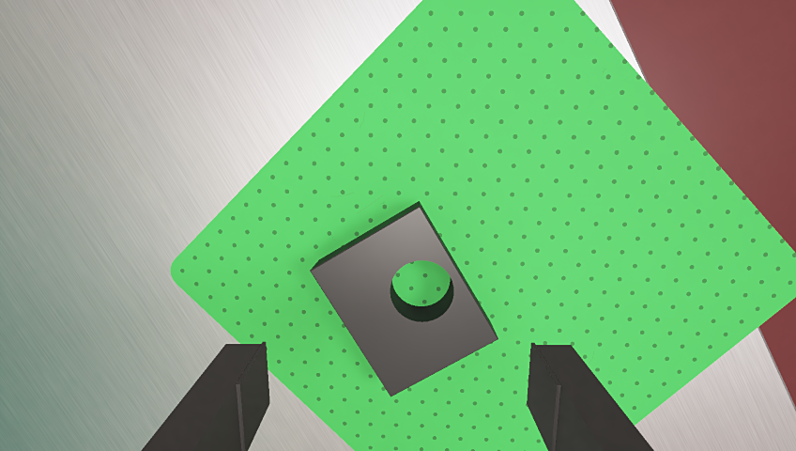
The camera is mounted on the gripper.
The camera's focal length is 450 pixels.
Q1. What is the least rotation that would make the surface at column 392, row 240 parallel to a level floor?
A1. around 0 degrees

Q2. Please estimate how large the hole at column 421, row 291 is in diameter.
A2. around 3 centimeters

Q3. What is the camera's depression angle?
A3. around 80 degrees

